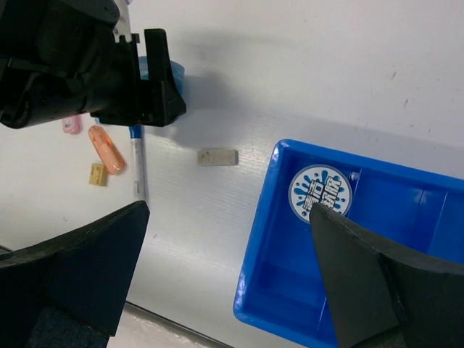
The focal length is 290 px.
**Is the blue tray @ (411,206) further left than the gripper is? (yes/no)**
No

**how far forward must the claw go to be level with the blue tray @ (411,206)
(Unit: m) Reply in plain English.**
For the fingertips to be even with the blue tray @ (411,206), the arm must advance 0.104 m.

